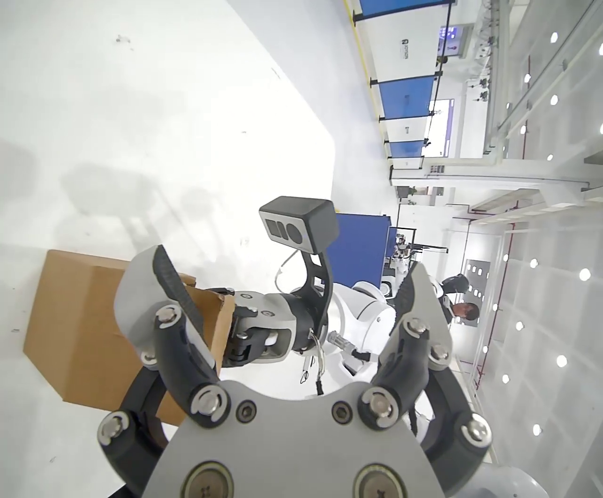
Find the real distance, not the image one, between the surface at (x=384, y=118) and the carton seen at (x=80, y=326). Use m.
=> Roughly 5.823 m.
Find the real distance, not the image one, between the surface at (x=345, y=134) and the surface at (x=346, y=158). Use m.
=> Roughly 0.324 m.
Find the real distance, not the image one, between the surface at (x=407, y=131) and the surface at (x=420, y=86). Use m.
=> Roughly 1.492 m.
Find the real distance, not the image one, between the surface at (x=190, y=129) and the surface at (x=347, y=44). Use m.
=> Roughly 3.396 m.
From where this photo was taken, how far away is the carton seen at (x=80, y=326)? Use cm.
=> The depth is 11.3 cm.
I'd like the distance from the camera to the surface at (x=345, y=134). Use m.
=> That's 2.968 m.
